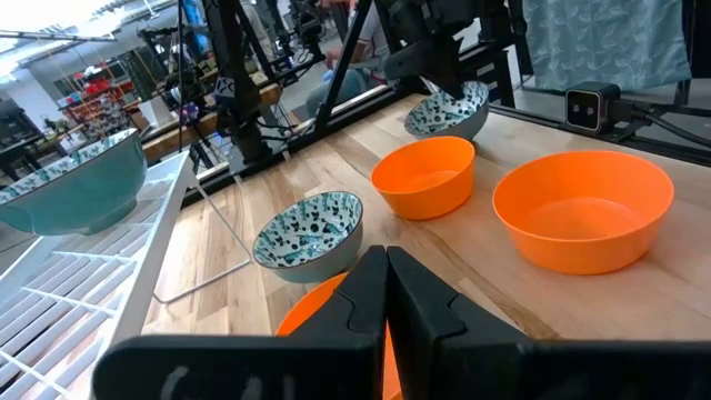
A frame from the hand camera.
Along the line the hand is pointing, how far ahead of the fingertips does the near-edge bowl @ <74, 198> lie?
Answer: roughly 0.142 m
from the fingertips, is the orange mini bowl @ <583, 200> under 0.6 m away
Write 1 for yes and 0 for no.
Answer: 1
I'm aiming for the near-edge bowl @ <74, 198>: left or right from here?
Answer: left
